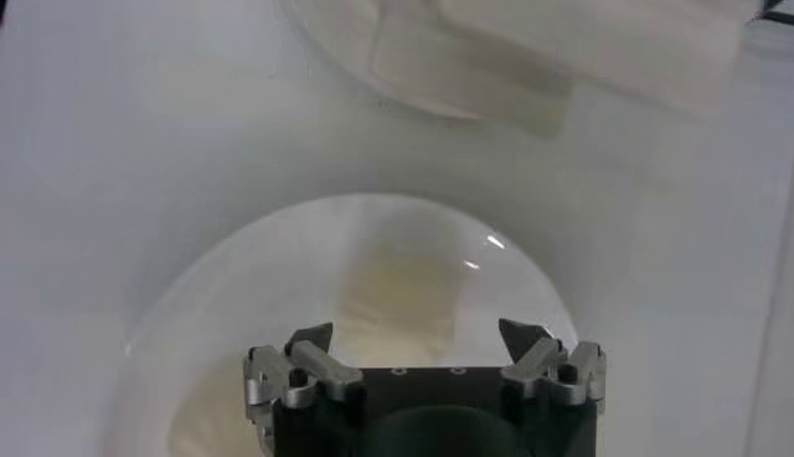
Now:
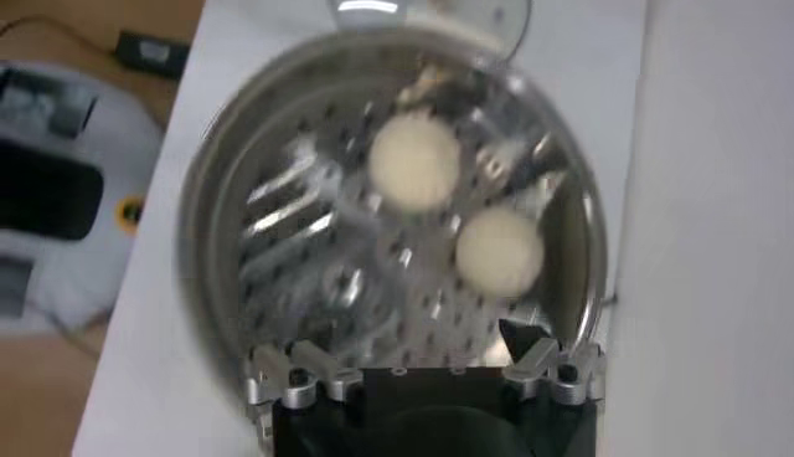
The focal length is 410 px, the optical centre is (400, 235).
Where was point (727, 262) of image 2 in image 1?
out of view
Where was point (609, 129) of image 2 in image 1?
out of view
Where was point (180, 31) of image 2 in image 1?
out of view
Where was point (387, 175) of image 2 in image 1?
out of view
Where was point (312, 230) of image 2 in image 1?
out of view
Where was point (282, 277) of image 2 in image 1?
out of view
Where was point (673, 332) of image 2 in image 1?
out of view
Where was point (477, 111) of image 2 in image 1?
out of view
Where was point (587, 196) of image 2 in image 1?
out of view
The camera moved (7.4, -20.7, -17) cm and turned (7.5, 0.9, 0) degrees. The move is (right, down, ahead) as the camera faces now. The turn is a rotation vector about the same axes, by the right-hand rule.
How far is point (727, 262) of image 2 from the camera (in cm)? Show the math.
Same point in image 1: out of view, so can't triangulate
Depth ≈ 43.4 cm
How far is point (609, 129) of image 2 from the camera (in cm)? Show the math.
Same point in image 1: out of view, so can't triangulate
Depth ≈ 57.9 cm
